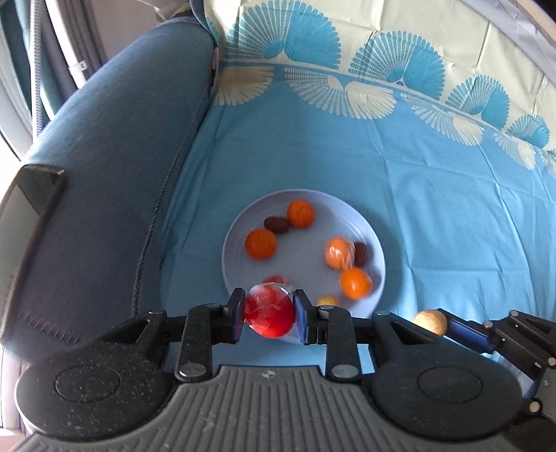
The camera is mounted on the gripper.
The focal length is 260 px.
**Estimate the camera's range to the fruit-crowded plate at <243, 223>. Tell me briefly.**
Its depth is about 0.324 meters.

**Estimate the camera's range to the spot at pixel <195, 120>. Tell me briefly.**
Its depth is about 0.420 meters.

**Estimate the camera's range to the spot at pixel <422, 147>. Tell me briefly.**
Its depth is about 0.455 meters.

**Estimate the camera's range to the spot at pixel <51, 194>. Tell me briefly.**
Its depth is about 0.164 meters.

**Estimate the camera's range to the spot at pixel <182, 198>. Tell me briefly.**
Its depth is about 0.363 meters.

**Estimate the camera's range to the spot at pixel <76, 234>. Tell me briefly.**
Its depth is about 0.181 meters.

